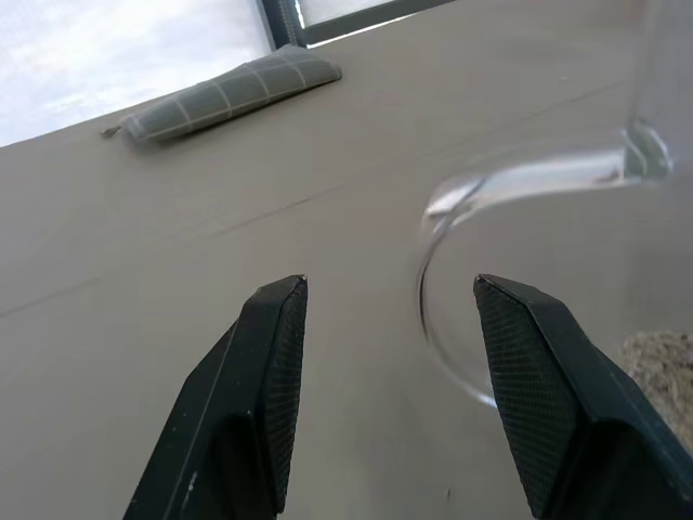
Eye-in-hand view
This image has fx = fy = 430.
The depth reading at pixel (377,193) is 247 millimetres.
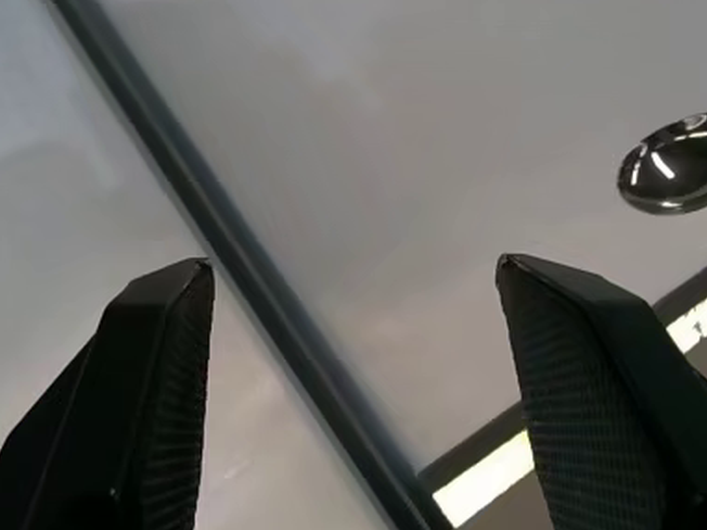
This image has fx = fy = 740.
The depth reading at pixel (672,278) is 865 millimetres.
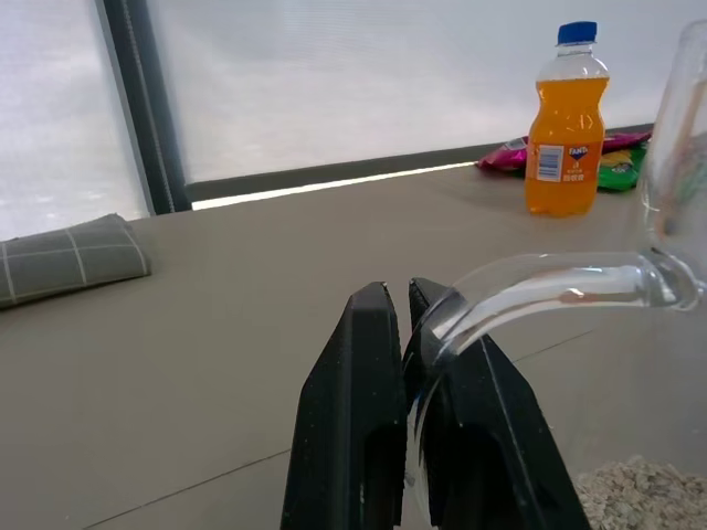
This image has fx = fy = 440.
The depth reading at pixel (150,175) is 589 millimetres.
